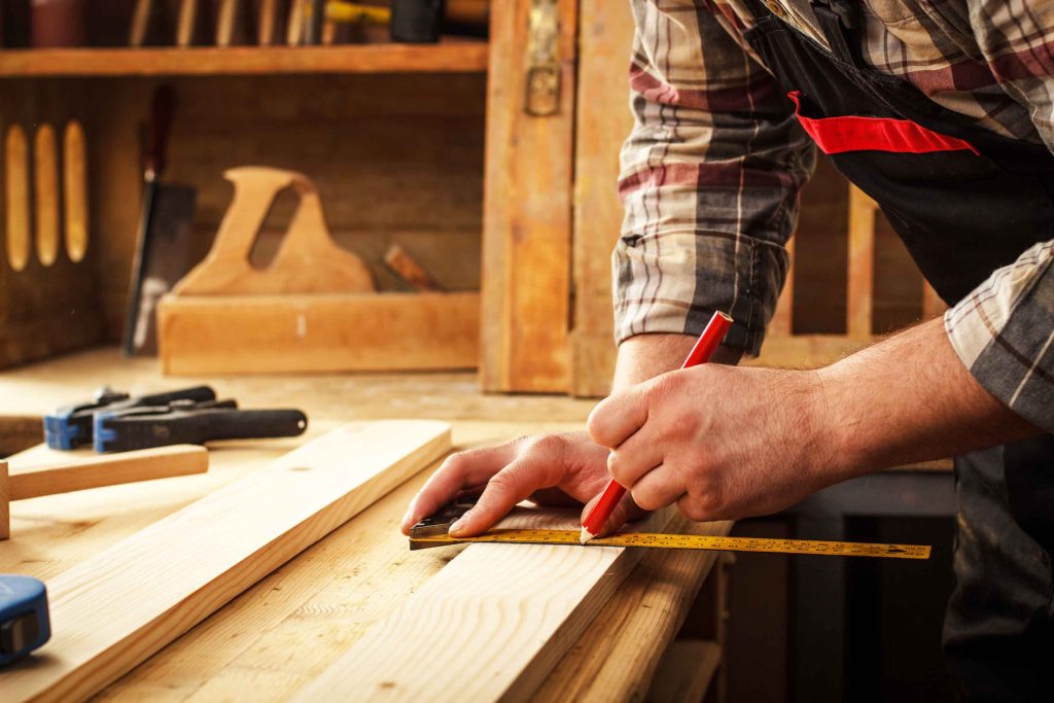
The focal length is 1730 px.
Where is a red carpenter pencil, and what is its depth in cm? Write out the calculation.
Pixel: (690, 361)
Edge pixels: (582, 542), (723, 313)
Size in the image = √((723 - 582)² + (542 - 313)²) = 269 px
Real size ≈ 15.0 cm
Depth = focal length × real size / size in the image = 1730 × 15.0 / 269 = 96.5 cm
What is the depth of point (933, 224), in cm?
108.2
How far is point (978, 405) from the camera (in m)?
0.868
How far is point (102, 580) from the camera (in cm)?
89.2
